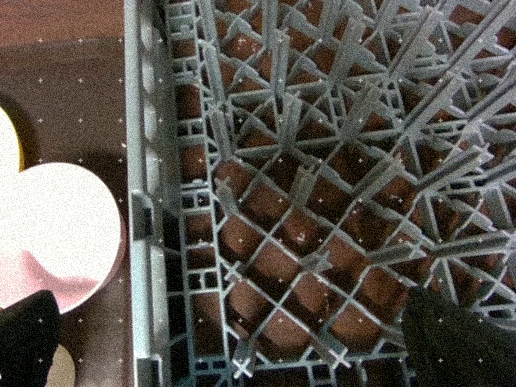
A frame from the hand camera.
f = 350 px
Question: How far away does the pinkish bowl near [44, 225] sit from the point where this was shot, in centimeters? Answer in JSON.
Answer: {"answer_cm": 28.5}

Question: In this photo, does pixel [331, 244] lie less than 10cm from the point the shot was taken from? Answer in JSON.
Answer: {"answer": false}

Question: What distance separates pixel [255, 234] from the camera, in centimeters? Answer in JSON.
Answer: {"answer_cm": 29.6}

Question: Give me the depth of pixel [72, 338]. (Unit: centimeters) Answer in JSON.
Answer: {"answer_cm": 27.6}

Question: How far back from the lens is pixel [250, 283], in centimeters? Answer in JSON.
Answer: {"answer_cm": 28.1}

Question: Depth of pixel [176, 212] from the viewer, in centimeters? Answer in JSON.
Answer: {"answer_cm": 27.6}

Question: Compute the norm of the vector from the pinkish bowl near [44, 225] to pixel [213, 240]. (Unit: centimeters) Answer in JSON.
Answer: {"answer_cm": 14.8}

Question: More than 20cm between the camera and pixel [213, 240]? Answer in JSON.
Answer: {"answer": true}

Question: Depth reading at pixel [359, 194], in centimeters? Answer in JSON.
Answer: {"answer_cm": 29.0}

